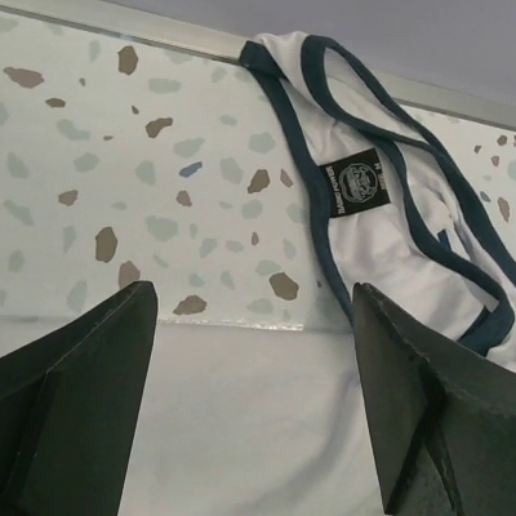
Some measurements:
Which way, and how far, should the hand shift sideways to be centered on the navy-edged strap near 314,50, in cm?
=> right 3.2 cm
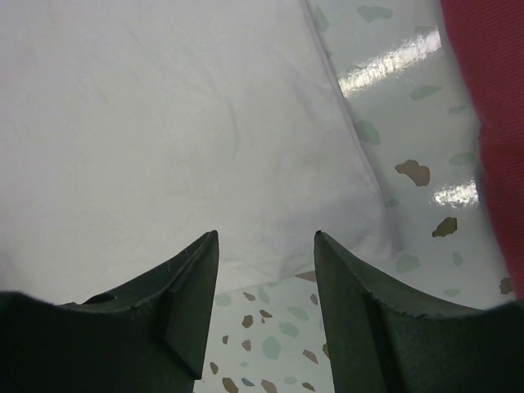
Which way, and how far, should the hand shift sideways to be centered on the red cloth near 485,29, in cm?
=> right 9.3 cm
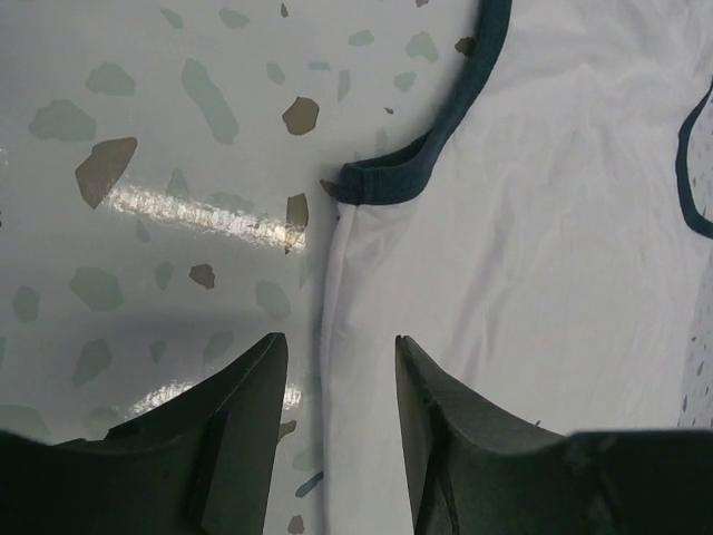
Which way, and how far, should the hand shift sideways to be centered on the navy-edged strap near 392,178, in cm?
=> right 2.3 cm
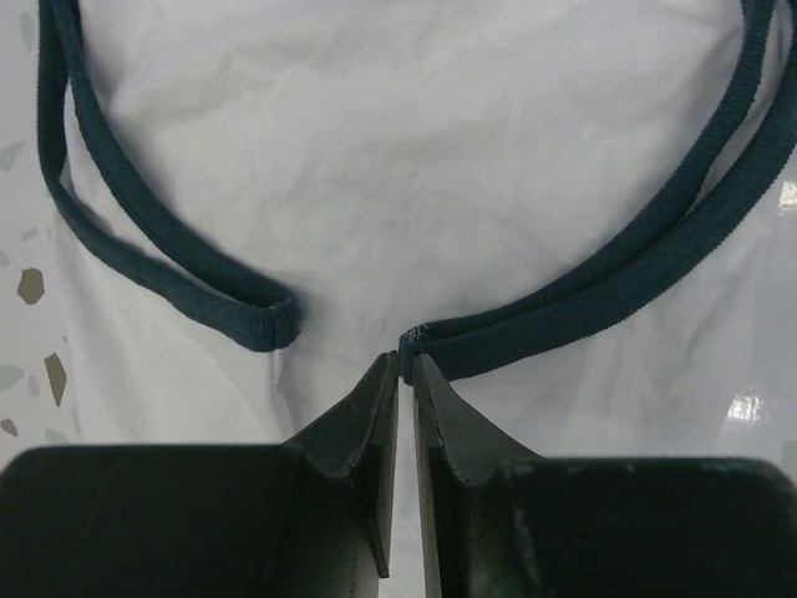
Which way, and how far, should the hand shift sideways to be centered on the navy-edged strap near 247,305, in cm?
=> left 5.7 cm
